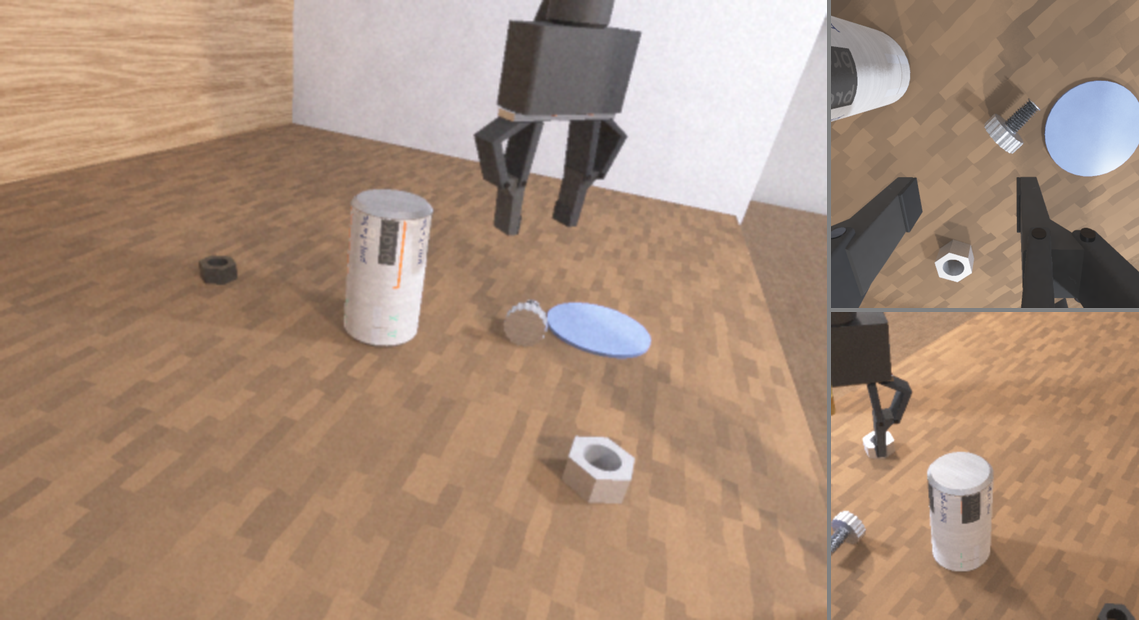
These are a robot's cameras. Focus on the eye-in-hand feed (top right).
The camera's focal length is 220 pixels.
The axial distance from the jaws to the can at 840,68 is 22 mm.
The forward offset of the nut at 952,266 from the gripper's fingertips along the approach axis is 103 mm.
From the fingertips, the distance to the coaster at 1094,127 comes to 157 mm.
The vertical component of the nut at 952,266's offset from the gripper axis, in the wrist image, is 170 mm down.
Compared with the jaws, the can at 840,68 is off to the left.
Ignoring sideways offset, the bolt at 1010,127 is ahead of the fingertips along the gripper's axis by 93 mm.
The side of the gripper that the bolt at 1010,127 is on is the right.
